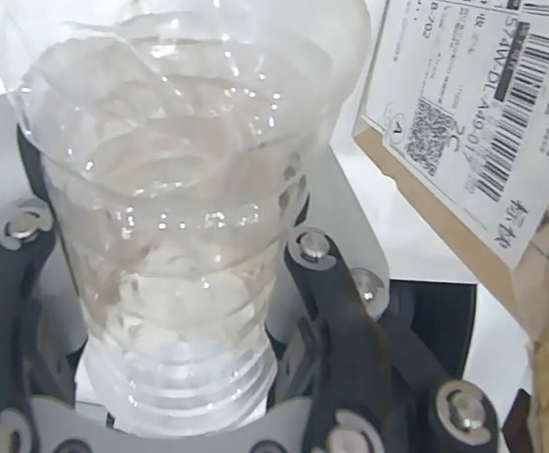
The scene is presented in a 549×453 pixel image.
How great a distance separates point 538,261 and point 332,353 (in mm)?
100

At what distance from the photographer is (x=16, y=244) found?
0.085 meters

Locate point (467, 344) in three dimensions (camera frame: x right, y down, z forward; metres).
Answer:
(0.285, 0.172, 0.809)

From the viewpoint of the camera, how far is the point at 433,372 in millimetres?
89

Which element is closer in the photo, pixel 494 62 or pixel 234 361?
pixel 234 361

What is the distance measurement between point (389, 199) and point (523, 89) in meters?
0.165

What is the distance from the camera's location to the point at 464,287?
2.523 feet

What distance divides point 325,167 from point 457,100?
3.61 inches

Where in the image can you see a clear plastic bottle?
(171,84)

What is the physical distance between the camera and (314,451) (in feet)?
0.215

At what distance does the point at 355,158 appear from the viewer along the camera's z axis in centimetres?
29.7

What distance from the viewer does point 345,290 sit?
0.091 m

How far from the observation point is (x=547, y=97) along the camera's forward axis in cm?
14.7

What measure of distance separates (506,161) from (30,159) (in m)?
0.145

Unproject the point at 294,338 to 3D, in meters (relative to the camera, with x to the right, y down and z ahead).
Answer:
(0.003, 0.021, 0.097)

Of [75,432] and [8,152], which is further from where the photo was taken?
[8,152]

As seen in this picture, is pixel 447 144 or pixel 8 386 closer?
pixel 8 386

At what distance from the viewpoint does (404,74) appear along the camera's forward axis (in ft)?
0.737
